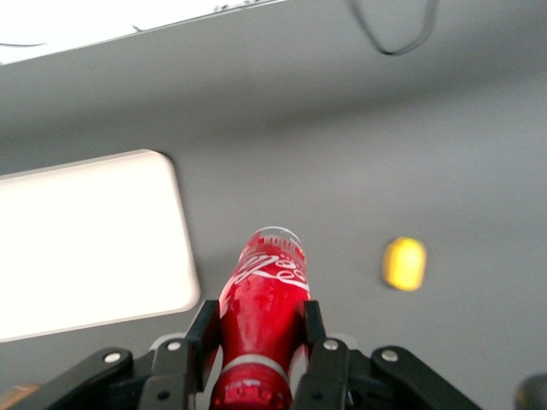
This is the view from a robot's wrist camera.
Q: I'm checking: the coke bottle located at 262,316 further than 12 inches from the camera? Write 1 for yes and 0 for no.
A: 0
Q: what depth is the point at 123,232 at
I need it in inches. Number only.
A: 21
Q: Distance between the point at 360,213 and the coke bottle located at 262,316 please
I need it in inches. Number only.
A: 17
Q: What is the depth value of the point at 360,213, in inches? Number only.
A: 21
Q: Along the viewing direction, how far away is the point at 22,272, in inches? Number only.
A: 21
